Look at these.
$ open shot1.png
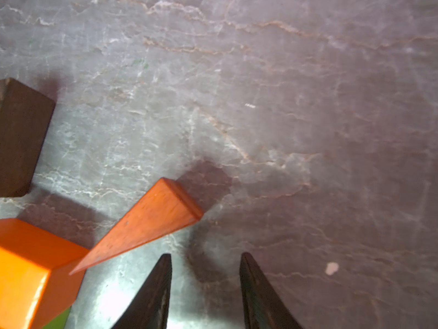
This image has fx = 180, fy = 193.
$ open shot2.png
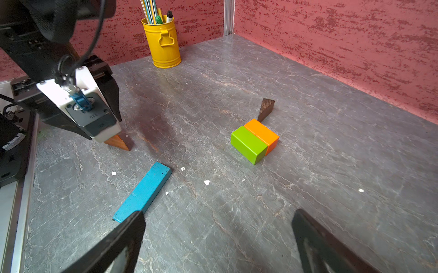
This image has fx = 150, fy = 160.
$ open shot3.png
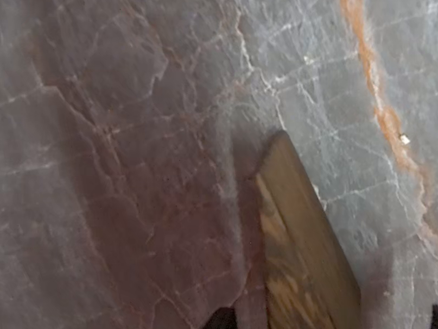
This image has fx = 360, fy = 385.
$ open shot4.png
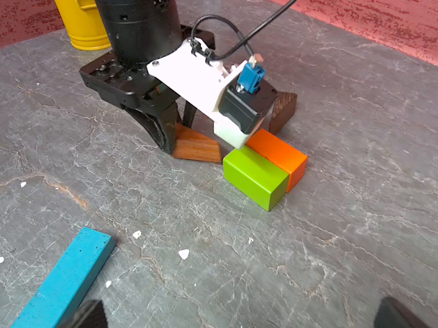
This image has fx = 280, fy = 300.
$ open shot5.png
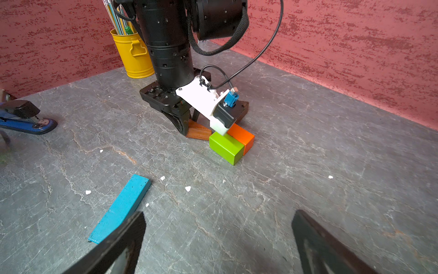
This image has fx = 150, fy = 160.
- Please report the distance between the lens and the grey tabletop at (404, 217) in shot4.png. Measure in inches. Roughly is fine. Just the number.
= 10
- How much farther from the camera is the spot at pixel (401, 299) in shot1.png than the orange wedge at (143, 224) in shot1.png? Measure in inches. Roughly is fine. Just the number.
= 1
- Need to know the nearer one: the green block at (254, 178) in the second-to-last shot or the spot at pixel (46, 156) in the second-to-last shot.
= green block at (254, 178) in the second-to-last shot
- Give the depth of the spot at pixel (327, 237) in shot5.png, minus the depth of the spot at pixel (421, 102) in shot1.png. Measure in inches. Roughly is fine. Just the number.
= -2
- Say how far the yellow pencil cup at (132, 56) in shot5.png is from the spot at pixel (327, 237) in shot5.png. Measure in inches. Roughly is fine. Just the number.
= 21
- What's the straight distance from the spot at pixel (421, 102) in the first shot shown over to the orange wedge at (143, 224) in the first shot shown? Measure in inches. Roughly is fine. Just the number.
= 7
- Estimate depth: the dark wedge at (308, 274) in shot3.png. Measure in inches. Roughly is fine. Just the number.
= 4
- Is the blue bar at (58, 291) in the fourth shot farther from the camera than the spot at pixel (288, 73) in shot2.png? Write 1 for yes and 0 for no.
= 0
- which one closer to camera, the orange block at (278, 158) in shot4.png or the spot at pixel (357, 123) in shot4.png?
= orange block at (278, 158) in shot4.png
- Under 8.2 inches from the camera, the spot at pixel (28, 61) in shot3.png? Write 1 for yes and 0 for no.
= 1
